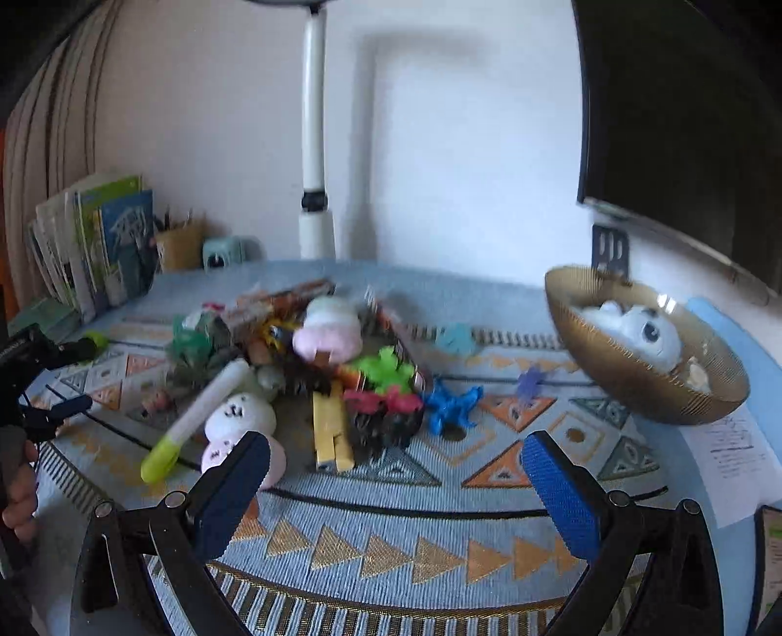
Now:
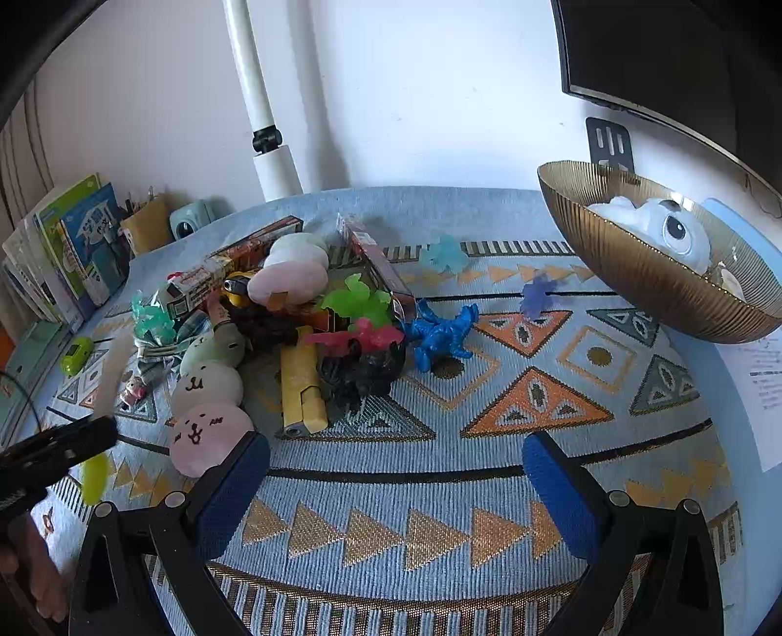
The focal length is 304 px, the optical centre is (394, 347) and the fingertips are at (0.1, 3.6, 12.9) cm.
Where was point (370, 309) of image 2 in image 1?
[396, 378]
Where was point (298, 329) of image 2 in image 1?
[331, 383]
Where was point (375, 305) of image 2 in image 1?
[400, 375]
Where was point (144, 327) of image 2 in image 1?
[180, 347]
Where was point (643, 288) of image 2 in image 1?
[617, 382]
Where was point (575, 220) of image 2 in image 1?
[566, 324]
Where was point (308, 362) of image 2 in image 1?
[339, 412]
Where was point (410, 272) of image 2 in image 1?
[428, 351]
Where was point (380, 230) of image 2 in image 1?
[404, 308]
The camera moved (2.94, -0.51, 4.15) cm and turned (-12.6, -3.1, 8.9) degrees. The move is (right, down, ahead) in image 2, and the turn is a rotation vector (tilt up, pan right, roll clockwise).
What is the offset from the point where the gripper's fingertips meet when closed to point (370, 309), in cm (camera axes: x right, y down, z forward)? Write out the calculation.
In image 1: (396, 378)
Lens distortion: small
Corrected for the turn = (396, 378) rotated by (12.6, 3.1, -8.9) degrees = (412, 309)
Disparity in x = 412 - 370 = 42 px
Pixels from centre = 412 - 394 = 18 px
Depth = (focal length × move right - pixels from centre × move ahead) / disparity = (304 × 2.94 - 18 × 4.15) / 42 = (893.76 - 74.7) / 42 = 819.06 / 42 = 19.5 cm
Right of the camera = (x - centre x) × depth / focal length = (370 - 394) × 19.5 / 304 = -1.5 cm
Down from the camera = (y - centre y) × depth / focal length = (309 - 347) × 19.5 / 304 = -2.4 cm
Offset = (right, down, depth) - fingertips = (-1.5, -2.4, 19.5) - (0.1, 3.6, 12.9) = (-1.6, -6.0, 6.6) cm
Is that point where the fingertips would close? no
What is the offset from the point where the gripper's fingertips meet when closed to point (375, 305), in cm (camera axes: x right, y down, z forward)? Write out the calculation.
In image 1: (400, 375)
Lens distortion: small
Corrected for the turn = (400, 375) rotated by (12.6, 3.1, -8.9) degrees = (416, 306)
Disparity in x = 416 - 375 = 41 px
Pixels from centre = 416 - 394 = 22 px
Depth = (focal length × move right - pixels from centre × move ahead) / disparity = (304 × 2.94 - 22 × 4.15) / 41 = (893.76 - 91.3) / 41 = 802.46 / 41 = 19.6 cm
Right of the camera = (x - centre x) × depth / focal length = (375 - 394) × 19.6 / 304 = -1.2 cm
Down from the camera = (y - centre y) × depth / focal length = (305 - 347) × 19.6 / 304 = -2.7 cm
Offset = (right, down, depth) - fingertips = (-1.2, -2.7, 19.6) - (0.1, 3.6, 12.9) = (-1.3, -6.3, 6.7) cm
Is that point where the fingertips would close? no
